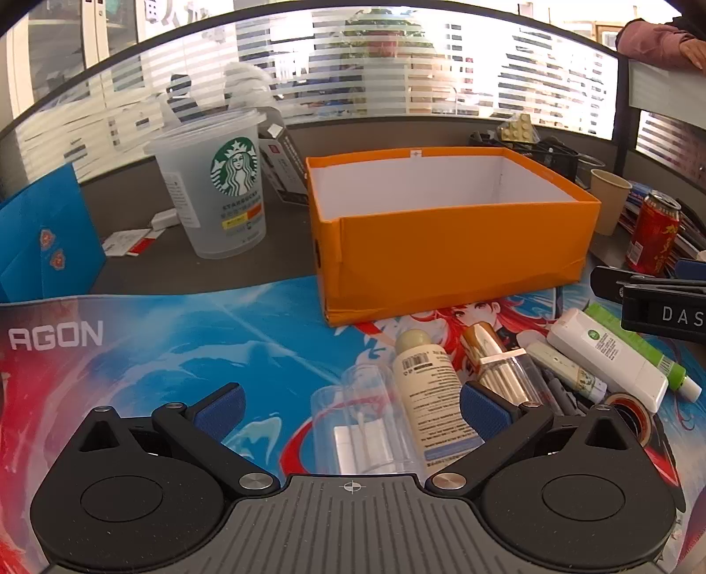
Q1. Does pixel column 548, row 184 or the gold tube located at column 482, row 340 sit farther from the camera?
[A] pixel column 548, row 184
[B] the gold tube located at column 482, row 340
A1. A

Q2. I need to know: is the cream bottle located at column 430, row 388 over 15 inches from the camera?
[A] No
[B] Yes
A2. A

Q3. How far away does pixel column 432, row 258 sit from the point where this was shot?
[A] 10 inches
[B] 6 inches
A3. A

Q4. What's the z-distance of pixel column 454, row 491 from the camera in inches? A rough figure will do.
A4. 2 inches

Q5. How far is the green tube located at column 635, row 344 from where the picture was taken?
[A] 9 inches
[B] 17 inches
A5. A

